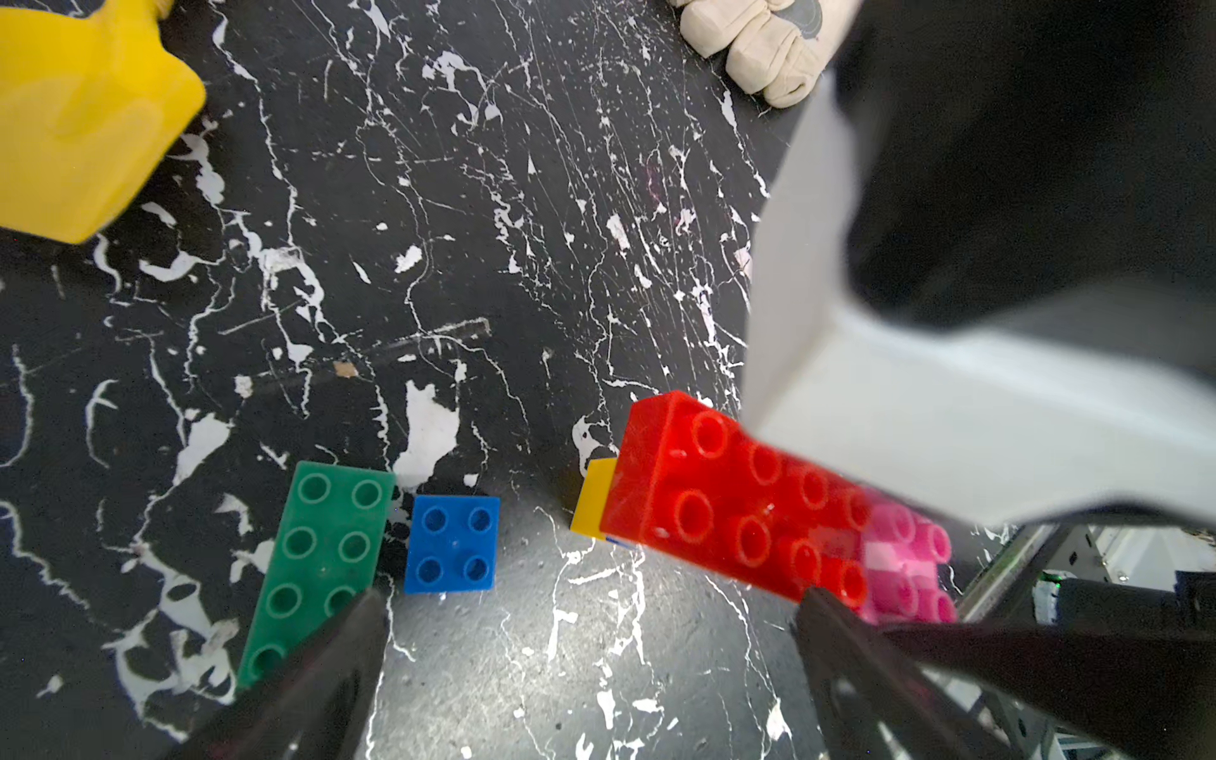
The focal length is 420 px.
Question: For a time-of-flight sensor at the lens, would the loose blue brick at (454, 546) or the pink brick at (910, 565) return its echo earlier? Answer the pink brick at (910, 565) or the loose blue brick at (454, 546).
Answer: the pink brick

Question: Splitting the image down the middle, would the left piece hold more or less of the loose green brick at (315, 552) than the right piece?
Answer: more

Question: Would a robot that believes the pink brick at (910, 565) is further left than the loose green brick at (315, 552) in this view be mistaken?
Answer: yes

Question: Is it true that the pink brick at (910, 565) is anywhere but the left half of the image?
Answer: yes

